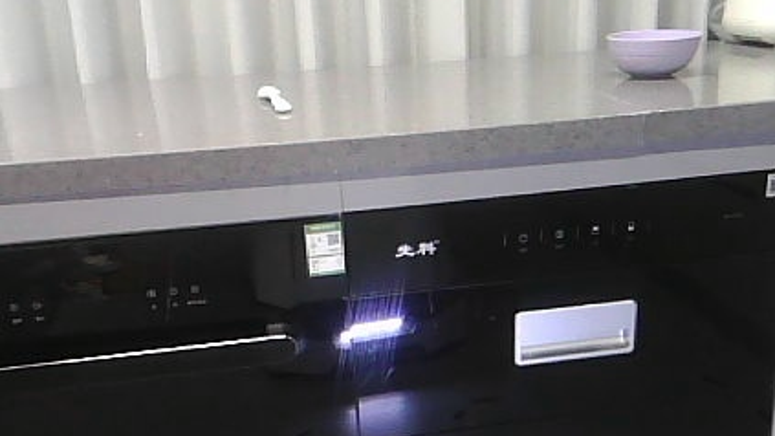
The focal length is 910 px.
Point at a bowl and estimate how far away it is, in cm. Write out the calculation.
Location: (654, 50)
Opposite edges: (611, 53), (695, 53)
Size in pixels = 695 − 611 = 84 px
Real size ≈ 11.4 cm
Depth = focal length × real size / size in pixels = 910 × 11.4 / 84 = 123.5 cm
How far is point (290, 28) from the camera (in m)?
1.590
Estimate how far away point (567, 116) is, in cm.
107.3
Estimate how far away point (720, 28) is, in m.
1.659
